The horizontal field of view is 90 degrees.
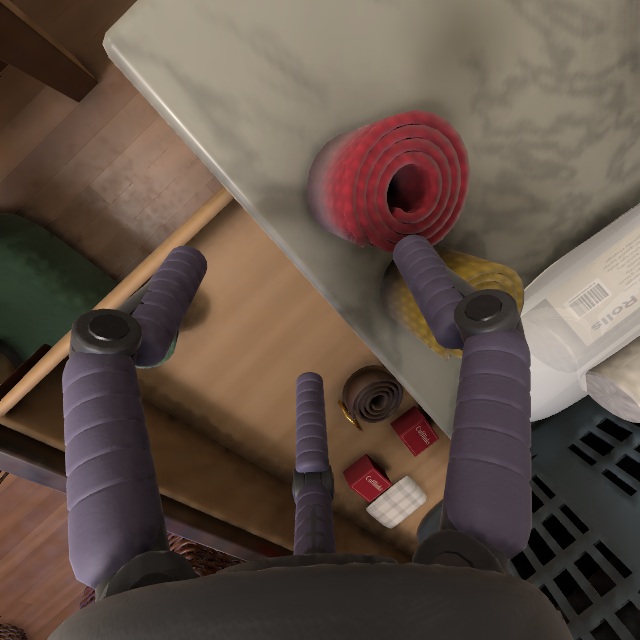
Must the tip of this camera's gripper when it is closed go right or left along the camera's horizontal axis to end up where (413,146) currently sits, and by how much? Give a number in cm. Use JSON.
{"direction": "right", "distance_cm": 4.2}

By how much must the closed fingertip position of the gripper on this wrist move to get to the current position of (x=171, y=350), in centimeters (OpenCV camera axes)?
(-13.2, 3.1, 16.5)

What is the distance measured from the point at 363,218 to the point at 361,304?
0.301ft

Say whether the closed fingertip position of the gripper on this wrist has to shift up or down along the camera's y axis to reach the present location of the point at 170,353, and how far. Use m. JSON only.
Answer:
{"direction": "down", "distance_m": 0.033}

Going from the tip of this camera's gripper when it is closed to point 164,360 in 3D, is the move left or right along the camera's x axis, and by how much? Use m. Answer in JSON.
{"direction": "left", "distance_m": 0.140}

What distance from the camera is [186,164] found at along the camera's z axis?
810 mm

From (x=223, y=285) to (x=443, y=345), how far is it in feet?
0.976

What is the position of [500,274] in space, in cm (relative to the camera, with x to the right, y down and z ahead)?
(9.1, -2.3, 16.0)

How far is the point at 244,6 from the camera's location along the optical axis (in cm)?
13.7

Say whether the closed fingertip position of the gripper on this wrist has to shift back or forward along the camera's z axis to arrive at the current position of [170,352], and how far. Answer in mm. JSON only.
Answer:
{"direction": "forward", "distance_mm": 166}

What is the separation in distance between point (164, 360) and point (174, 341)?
0.072ft

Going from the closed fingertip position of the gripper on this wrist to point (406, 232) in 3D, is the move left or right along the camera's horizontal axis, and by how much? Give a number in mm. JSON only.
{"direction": "right", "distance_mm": 43}

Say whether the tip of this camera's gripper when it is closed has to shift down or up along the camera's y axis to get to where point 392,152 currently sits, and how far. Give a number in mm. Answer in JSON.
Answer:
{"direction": "up", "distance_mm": 62}

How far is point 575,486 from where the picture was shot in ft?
0.881

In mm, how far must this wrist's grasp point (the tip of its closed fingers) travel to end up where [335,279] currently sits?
76

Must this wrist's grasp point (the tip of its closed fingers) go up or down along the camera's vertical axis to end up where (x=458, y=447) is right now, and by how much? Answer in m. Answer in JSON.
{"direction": "down", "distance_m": 0.026}

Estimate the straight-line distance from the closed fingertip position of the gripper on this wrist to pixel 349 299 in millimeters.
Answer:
84

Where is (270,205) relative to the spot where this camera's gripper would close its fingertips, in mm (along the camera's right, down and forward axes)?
(-21, -60, 42)

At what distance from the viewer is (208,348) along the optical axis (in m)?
0.369

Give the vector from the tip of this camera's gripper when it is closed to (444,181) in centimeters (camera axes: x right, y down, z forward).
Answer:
(5.8, -5.5, 0.1)
